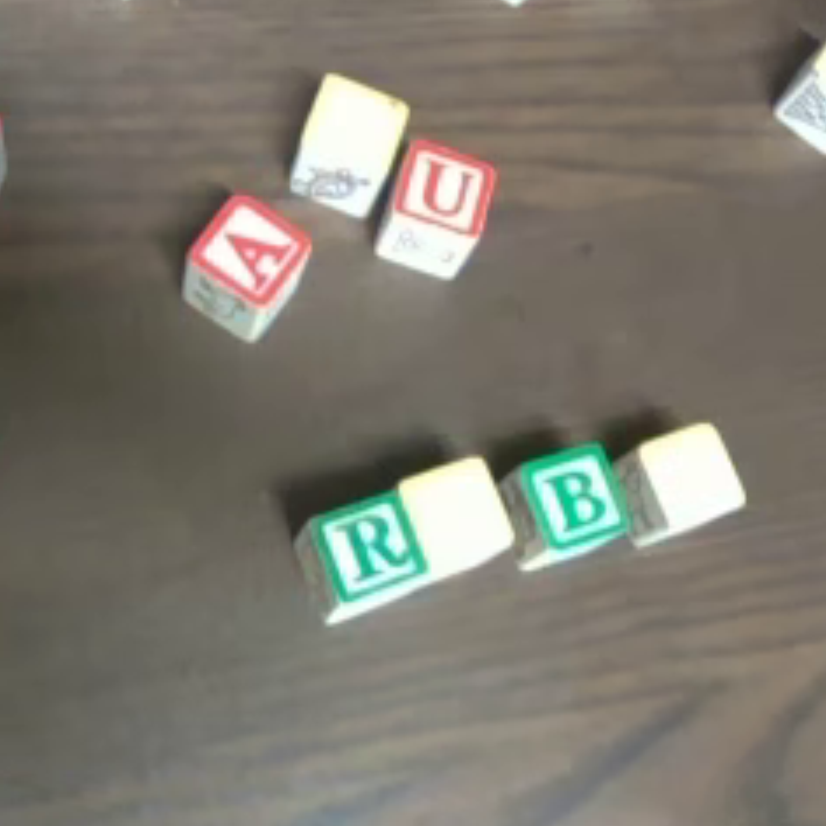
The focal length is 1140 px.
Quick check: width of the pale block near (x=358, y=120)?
0.031 metres.

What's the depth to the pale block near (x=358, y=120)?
0.376 metres.

